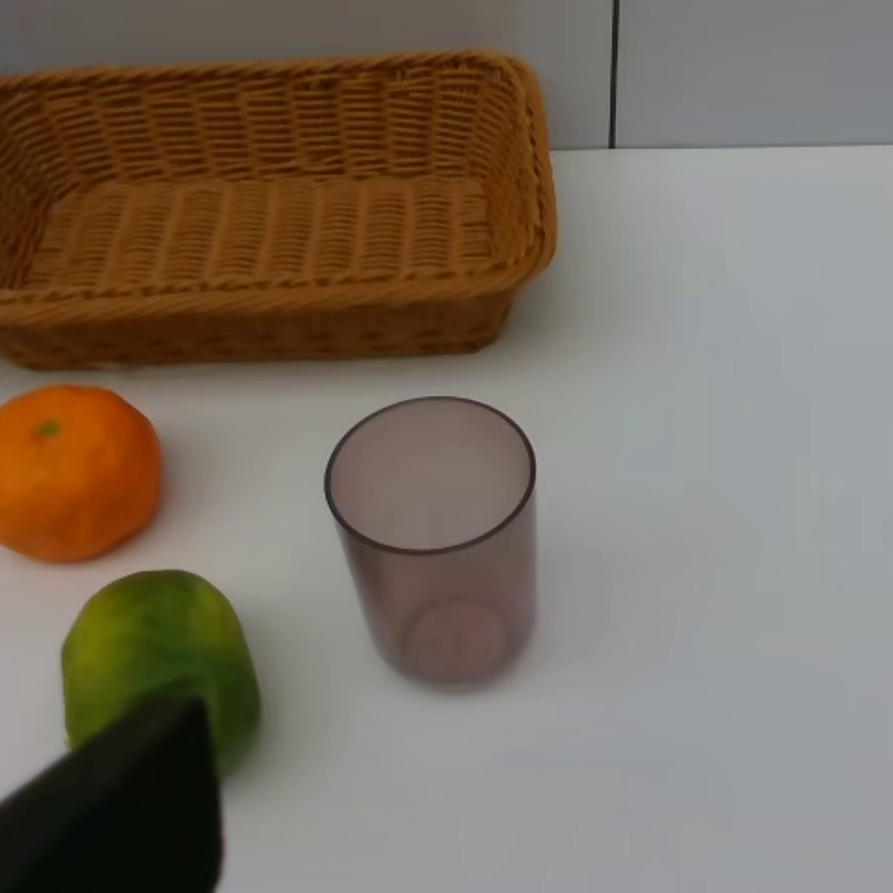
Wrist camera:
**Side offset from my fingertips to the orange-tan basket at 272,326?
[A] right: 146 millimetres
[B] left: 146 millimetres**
[B] left: 146 millimetres

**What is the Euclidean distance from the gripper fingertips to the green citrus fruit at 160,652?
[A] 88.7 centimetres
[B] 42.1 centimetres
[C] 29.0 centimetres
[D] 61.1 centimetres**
[C] 29.0 centimetres

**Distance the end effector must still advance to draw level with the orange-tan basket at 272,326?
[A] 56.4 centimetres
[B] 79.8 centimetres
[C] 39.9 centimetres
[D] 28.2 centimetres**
[C] 39.9 centimetres

